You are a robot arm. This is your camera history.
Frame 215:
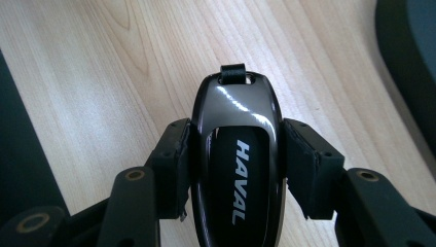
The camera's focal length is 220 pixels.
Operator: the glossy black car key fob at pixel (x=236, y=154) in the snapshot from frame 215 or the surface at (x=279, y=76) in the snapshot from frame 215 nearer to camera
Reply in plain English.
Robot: The glossy black car key fob at pixel (x=236, y=154) in the snapshot from frame 215, it seems.
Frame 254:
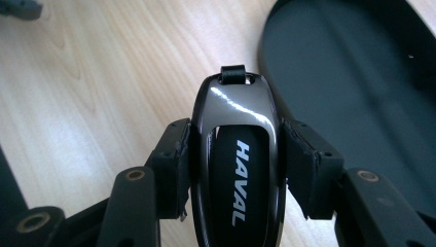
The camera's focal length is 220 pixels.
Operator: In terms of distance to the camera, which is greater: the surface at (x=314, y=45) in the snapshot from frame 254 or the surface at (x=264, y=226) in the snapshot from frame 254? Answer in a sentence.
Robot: The surface at (x=314, y=45) in the snapshot from frame 254, it's more distant.
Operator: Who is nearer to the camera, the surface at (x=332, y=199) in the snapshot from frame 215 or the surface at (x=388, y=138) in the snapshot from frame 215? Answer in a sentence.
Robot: The surface at (x=332, y=199) in the snapshot from frame 215 is in front.
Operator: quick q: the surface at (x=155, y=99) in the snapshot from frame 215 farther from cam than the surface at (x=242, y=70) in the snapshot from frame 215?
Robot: Yes.
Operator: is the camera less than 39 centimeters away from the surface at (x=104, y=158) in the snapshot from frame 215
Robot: Yes.
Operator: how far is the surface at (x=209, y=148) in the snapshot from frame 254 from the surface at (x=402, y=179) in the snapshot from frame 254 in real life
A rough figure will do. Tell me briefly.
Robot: Approximately 24 centimeters.
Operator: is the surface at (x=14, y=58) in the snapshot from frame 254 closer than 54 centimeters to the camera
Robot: Yes.
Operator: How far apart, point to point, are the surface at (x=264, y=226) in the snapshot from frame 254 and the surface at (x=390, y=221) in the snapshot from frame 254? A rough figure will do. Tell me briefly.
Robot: 4 centimeters or so.
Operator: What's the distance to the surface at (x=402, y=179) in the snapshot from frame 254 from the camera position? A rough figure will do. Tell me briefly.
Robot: The depth is 22 centimeters.
